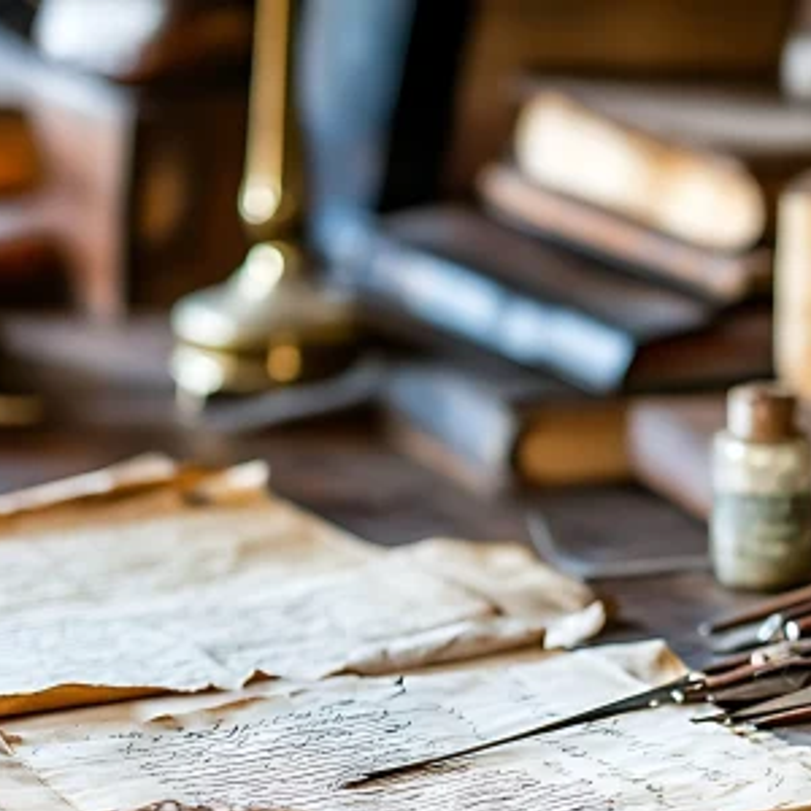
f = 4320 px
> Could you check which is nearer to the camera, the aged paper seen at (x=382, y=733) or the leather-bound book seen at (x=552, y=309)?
The aged paper
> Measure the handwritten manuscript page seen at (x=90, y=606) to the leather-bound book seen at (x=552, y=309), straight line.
0.32 meters
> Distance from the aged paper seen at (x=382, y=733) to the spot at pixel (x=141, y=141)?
0.72 meters
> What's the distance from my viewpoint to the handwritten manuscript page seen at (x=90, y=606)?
1.40 meters
